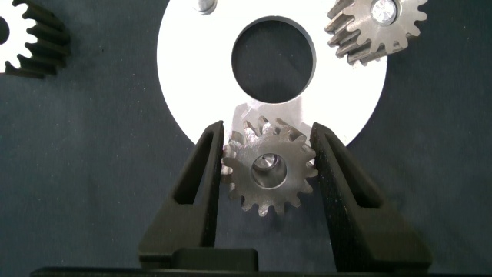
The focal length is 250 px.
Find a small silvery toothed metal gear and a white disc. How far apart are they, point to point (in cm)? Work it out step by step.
Small silvery toothed metal gear: pixel (267, 168), depth ≈ 11.8 cm
White disc: pixel (207, 99), depth ≈ 15.1 cm
Difference in the image plane ≈ 5.0 cm
Depth difference = 15.1 - 11.8 = 3.3 cm
Straight-line distance = √(difference in the image plane² + depth difference²) = √(5.0² + 3.3²) = 6.0 cm
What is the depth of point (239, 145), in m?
0.10
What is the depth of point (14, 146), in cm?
15.6
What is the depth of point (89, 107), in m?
0.15
